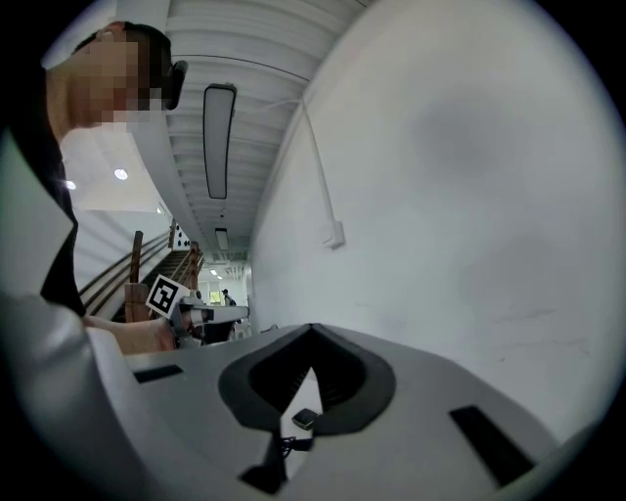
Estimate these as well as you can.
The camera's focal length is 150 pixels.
Depth reading at pixel [226, 183]?
1.26 m

Checking: how far is pixel [217, 289] from my camera right now?
6.13 m

is pixel [239, 288] further away than 12 m from cam
Answer yes or no.
no

Range to pixel [295, 183]?
0.90 m

camera to pixel [253, 262] distance pls
2.71 m

From where the camera stands, is pixel [301, 271] or pixel [213, 236] closer?
pixel [301, 271]

